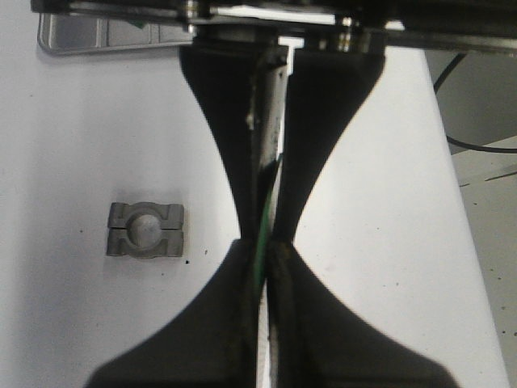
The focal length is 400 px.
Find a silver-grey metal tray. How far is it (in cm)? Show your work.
Position in the image: (63, 35)
Opposite edges: (39, 33), (178, 44)
Span in the image = √((178 - 39)² + (44 - 33)²) = 139 px
Actual span ≈ 11.8 cm
Depth = focal length · actual span / span in the image = 400 · 11.8 / 139 = 34.0 cm
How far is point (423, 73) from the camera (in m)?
0.339
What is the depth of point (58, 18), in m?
0.349
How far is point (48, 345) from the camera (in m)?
0.274
